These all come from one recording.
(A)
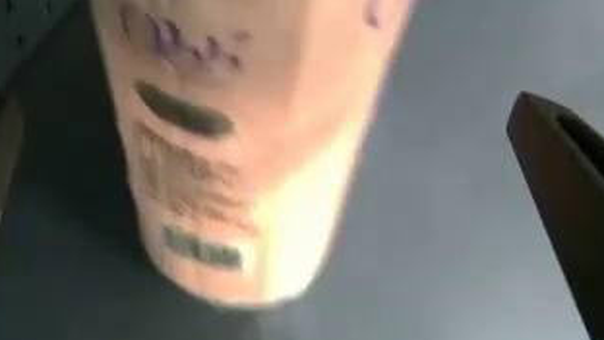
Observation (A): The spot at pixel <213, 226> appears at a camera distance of 0.191 meters.
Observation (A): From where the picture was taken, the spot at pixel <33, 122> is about 0.286 meters away.
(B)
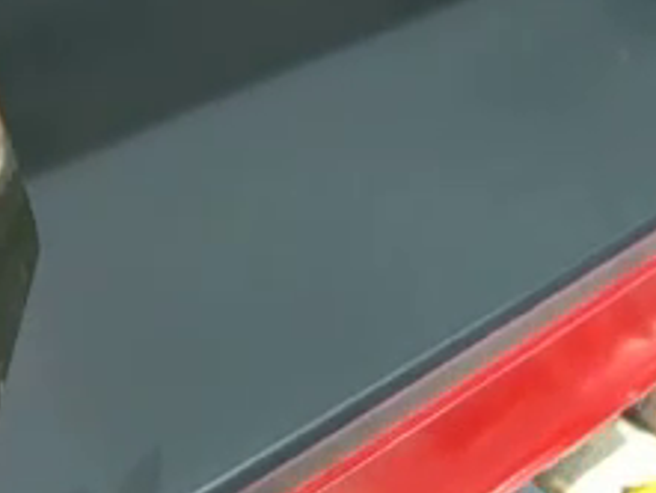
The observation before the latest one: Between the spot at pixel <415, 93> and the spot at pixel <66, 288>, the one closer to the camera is the spot at pixel <66, 288>.
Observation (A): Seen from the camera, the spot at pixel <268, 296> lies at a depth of 0.243 meters.
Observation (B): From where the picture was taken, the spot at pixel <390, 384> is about 0.257 meters away.
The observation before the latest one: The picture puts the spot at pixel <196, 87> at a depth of 0.133 meters.
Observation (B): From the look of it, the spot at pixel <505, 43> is 0.382 meters from the camera.
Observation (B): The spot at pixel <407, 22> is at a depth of 0.394 meters.
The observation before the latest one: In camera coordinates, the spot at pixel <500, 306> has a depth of 0.259 meters.
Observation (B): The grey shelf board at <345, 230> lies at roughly 0.303 meters from the camera.
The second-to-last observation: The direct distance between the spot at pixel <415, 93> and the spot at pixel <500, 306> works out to 0.102 meters.
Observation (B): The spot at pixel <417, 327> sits 0.271 meters from the camera.
